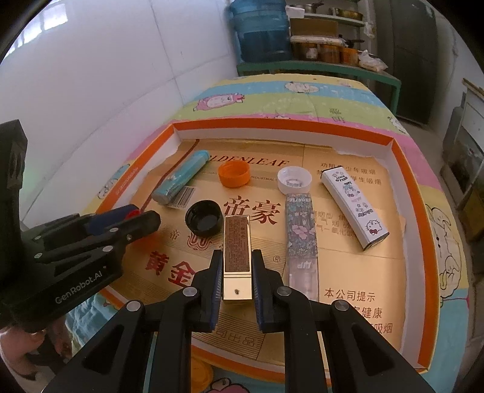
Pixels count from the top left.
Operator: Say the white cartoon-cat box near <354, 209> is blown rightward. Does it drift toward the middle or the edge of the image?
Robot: the edge
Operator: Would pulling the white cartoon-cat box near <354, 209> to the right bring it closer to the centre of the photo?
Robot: no
